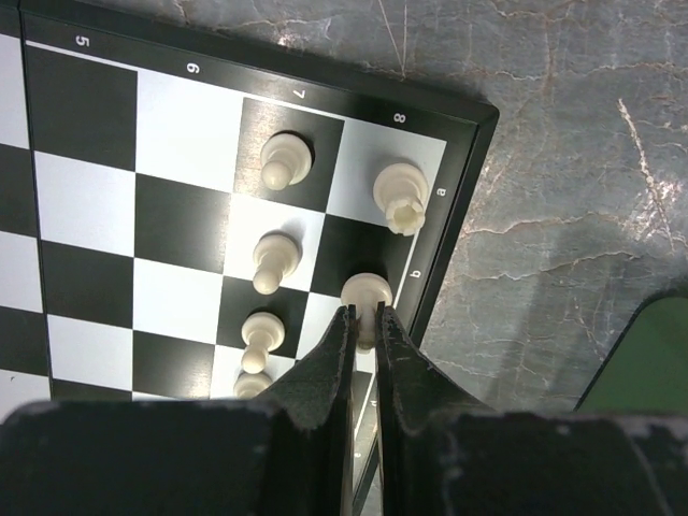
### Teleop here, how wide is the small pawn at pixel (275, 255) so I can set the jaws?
2.0 cm

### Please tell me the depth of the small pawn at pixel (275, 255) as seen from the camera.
15.6 cm

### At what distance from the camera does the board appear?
14.3 cm

